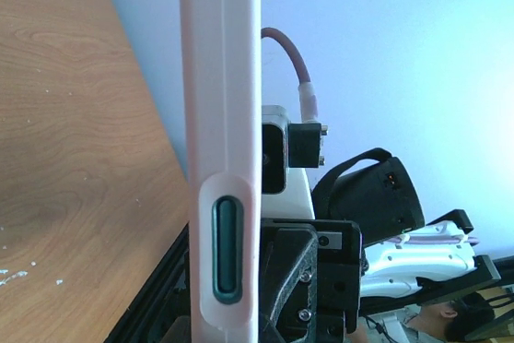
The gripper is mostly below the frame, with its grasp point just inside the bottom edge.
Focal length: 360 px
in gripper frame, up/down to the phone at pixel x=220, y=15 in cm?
Moving 7.5 centimeters up aligns it.

